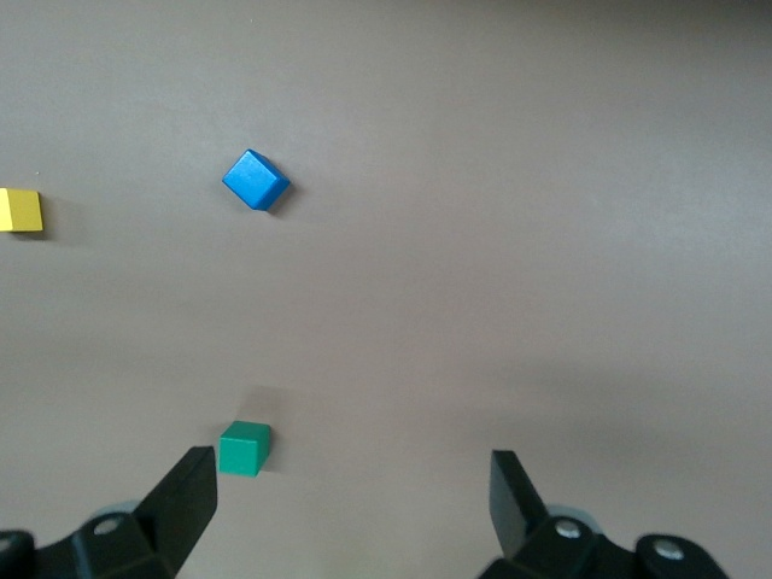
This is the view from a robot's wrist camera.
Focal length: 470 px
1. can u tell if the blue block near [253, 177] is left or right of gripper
Relative to the end effector, the blue block near [253, 177] falls on the left.
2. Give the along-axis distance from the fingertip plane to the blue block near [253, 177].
The gripper's remaining advance to be level with the blue block near [253, 177] is 385 millimetres.
